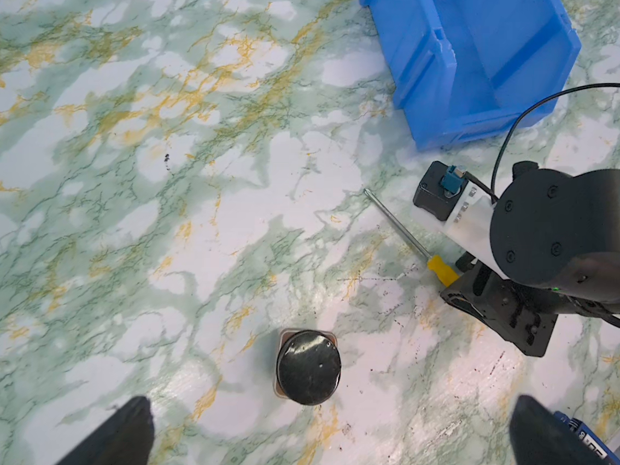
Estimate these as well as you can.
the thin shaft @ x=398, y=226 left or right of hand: right
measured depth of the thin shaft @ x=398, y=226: 15 in
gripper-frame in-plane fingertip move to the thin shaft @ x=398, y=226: 3 in to the right and 4 in down
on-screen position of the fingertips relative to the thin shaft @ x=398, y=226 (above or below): below
